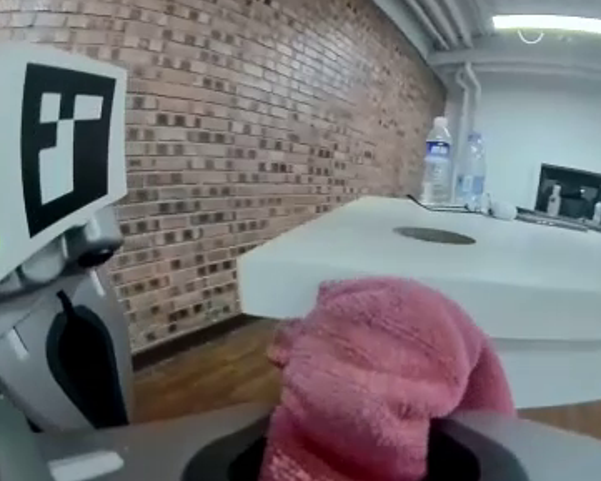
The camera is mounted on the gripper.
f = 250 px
(1) Find the depth of the surface at (588, 213). Report lengths in inches.
Solution: around 69.8 inches
(2) please estimate depth for the surface at (403, 82)
Report lengths in inches.
Solution: around 86.0 inches
(3) From where this photo was taken, how far away is the surface at (210, 167)? Report lengths in inches.
Solution: around 45.7 inches
(4) I'd like the distance from the camera to the surface at (168, 270). Report lengths in inches.
Solution: around 43.4 inches
(5) Depth of the surface at (510, 148) from the viewer? Report lengths in inches.
Solution: around 95.4 inches
